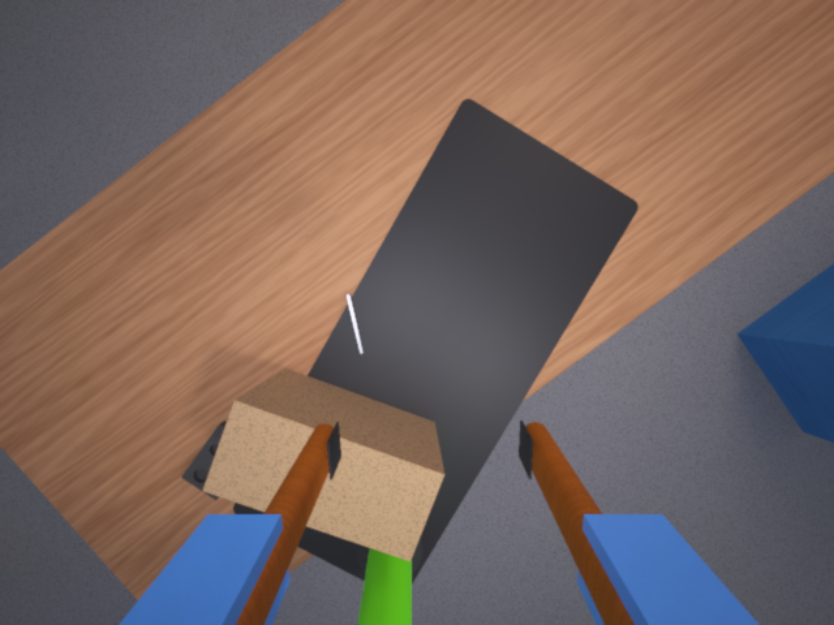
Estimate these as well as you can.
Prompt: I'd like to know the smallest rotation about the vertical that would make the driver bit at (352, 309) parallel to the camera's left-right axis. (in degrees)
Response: 78

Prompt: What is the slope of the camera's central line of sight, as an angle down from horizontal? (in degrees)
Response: 86

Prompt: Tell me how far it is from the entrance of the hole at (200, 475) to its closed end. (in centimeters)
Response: 0.6

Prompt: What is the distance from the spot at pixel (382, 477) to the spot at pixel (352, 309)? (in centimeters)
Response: 20.5

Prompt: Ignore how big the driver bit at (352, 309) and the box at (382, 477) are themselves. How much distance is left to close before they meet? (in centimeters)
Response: 5.4

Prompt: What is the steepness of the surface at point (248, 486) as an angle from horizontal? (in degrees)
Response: 0

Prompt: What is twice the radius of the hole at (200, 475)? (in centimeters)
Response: 2.0

